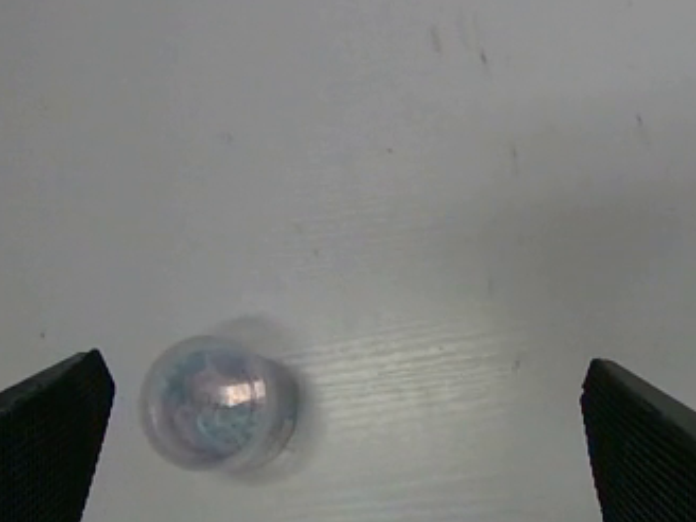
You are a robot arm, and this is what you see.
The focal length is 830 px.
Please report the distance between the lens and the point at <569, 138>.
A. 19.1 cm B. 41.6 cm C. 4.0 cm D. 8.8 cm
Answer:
B
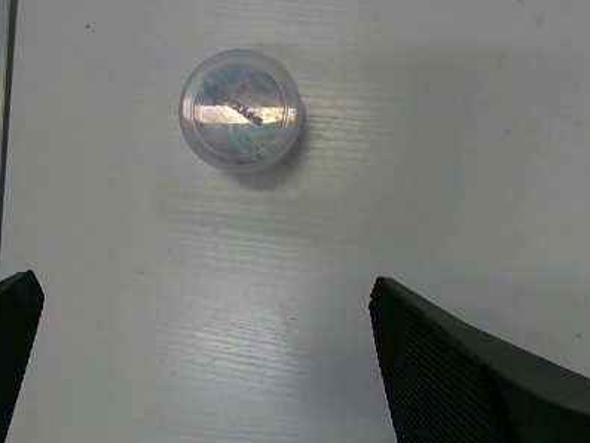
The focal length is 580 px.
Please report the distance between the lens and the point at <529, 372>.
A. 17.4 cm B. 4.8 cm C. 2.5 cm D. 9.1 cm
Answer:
D
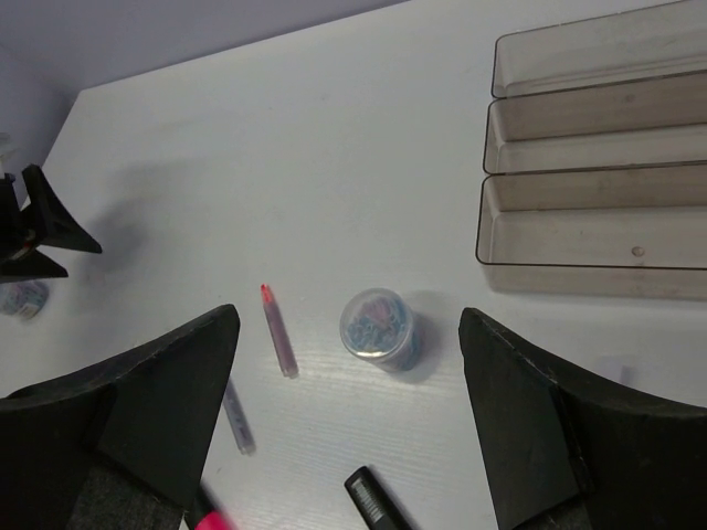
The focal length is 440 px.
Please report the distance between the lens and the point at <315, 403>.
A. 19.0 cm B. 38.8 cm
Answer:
B
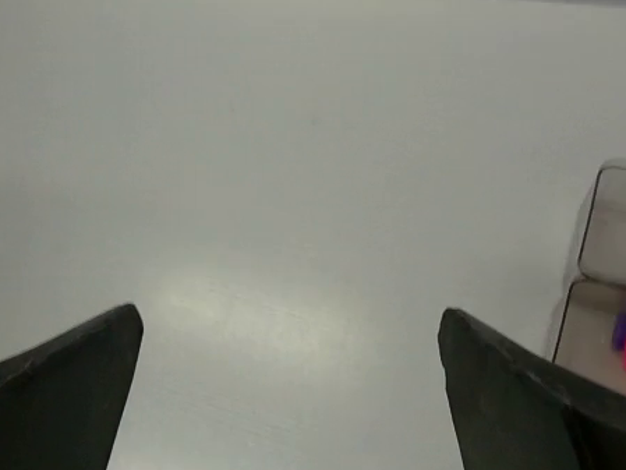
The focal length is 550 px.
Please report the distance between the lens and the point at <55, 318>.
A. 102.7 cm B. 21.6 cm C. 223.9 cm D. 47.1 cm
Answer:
D
